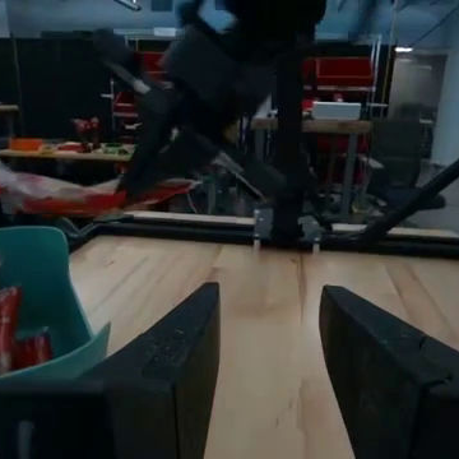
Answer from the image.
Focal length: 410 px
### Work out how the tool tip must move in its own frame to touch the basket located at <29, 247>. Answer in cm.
In the end effector's own frame, reaching the basket located at <29, 247> takes a move of 23.6 centimetres left, 11.0 centimetres down and 31.1 centimetres forward.

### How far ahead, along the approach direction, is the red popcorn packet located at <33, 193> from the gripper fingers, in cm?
Roughly 18.8 centimetres ahead of the tips.

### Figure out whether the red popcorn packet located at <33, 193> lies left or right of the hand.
It's left for the red popcorn packet located at <33, 193>.

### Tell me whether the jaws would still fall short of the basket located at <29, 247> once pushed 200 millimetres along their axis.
Yep.

